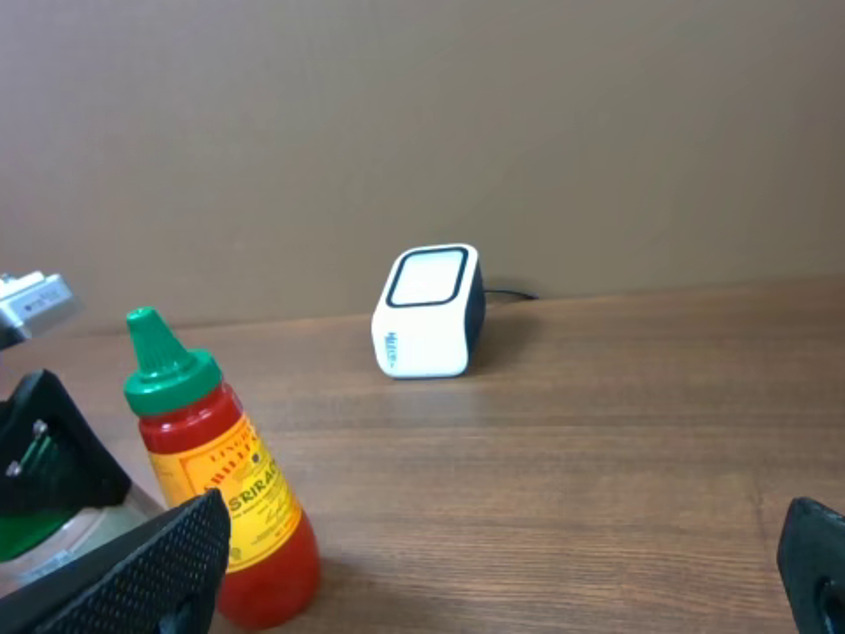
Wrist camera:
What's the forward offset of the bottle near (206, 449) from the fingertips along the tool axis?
About 14.1 centimetres along the axis.
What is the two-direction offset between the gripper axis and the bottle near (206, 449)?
Go 13.9 centimetres left and 9.5 centimetres down.
